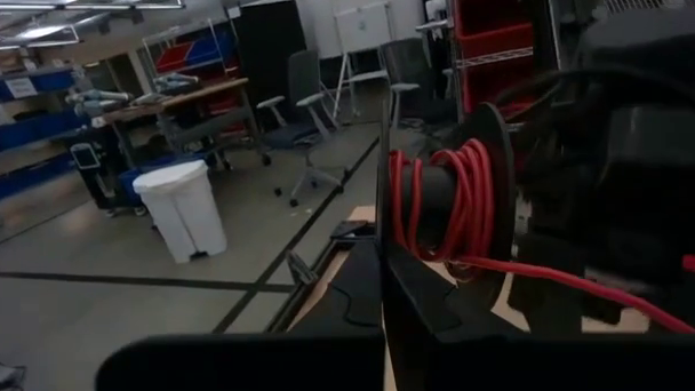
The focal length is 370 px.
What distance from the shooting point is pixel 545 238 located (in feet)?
0.65

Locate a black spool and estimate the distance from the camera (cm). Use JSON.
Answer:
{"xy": [442, 204], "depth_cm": 12.5}

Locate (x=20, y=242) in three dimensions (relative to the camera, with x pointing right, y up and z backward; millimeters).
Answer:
(-3135, -455, -3539)

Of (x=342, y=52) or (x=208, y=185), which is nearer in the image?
(x=208, y=185)

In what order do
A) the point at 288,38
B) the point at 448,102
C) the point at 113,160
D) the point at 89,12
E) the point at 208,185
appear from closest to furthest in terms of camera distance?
the point at 208,185, the point at 448,102, the point at 113,160, the point at 288,38, the point at 89,12

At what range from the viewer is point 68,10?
4792 mm

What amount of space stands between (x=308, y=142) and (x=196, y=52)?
104.86 inches

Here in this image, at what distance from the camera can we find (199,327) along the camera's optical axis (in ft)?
6.05

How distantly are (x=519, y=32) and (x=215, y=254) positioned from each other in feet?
7.18

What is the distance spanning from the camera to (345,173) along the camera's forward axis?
10.842ft

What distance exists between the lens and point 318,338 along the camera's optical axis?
0.04m

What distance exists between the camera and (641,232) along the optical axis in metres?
0.18

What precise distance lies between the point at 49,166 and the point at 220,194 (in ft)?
7.96

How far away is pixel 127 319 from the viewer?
2.04 m

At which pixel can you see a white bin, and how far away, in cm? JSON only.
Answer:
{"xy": [190, 209], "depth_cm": 235.4}

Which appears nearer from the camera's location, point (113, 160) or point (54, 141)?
point (113, 160)

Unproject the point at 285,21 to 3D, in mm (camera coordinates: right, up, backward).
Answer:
(-684, 1912, -4045)

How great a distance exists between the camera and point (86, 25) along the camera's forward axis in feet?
16.14

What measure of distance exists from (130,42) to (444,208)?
20.600 feet
